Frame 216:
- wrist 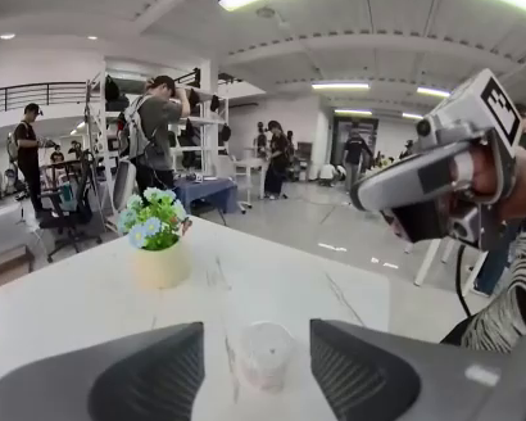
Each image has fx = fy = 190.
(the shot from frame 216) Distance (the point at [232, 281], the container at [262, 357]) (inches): 8.6
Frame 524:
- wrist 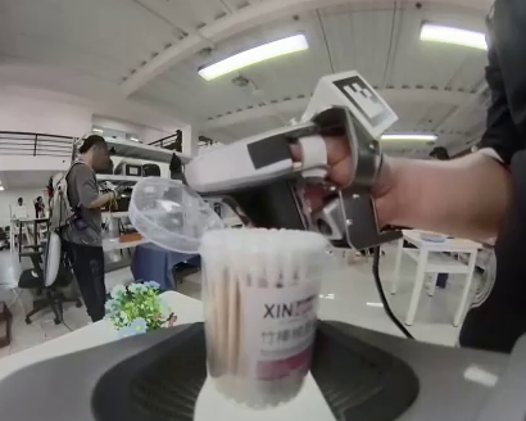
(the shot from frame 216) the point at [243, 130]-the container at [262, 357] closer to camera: container at [262, 357]
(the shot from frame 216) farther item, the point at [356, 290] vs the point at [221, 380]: point at [356, 290]
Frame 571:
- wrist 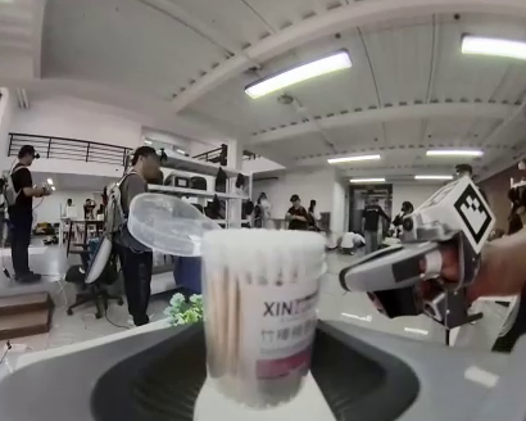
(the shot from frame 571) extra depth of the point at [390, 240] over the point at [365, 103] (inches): 16.3
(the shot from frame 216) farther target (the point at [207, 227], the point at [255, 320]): point at [207, 227]
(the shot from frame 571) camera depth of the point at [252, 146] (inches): 176.3
